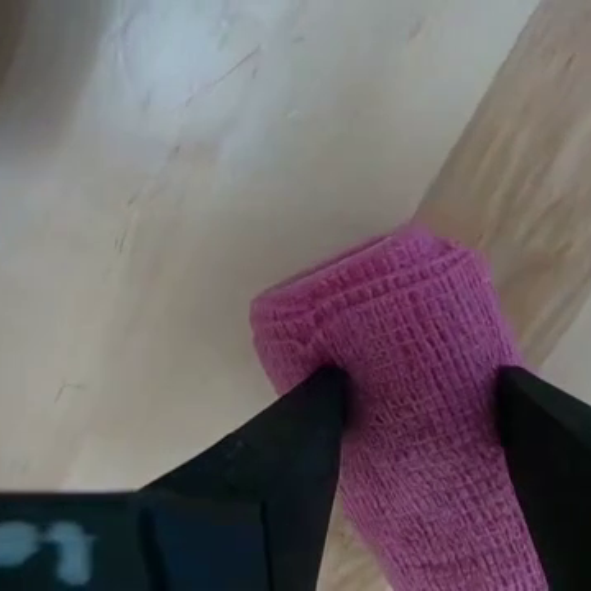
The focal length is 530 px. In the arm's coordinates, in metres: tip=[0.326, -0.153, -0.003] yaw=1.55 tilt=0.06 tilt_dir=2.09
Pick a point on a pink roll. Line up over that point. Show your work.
Pink roll: at (389, 312)
Going straight down, the gripper lands at: (422, 393)
Error right in the picture ≈ -0.006 m
Error up in the picture ≈ 0.019 m
Picture right, in the arm's axes = (cos(yaw), sin(yaw)) = (cos(1.55), sin(1.55)) = (0.021, 1.000)
Picture up, in the arm's axes = (-sin(yaw), cos(yaw)) = (-1.000, 0.021)
Move = error right * picture right + error up * picture up = -0.006 * (0.021, 1.000) + 0.019 * (-1.000, 0.021) = (-0.019, -0.006) m
Target = tip + move = (0.326, -0.153) + (-0.019, -0.006) = (0.307, -0.159) m
Distance to move = sqrt((-0.019)^2 + (-0.006)^2) = 0.01992 m
Already lined up (within 0.02 m)? 0.01992 < 0.02, so yes
